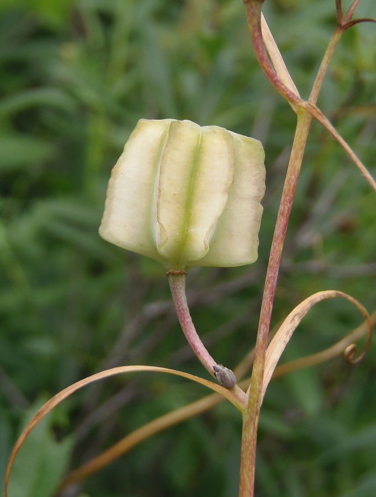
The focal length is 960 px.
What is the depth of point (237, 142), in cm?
13.0
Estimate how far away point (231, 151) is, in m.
0.129
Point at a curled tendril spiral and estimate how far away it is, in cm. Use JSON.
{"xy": [354, 350], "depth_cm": 14.9}
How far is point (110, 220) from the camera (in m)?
0.132
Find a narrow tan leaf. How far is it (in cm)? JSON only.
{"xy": [295, 322], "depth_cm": 12.9}
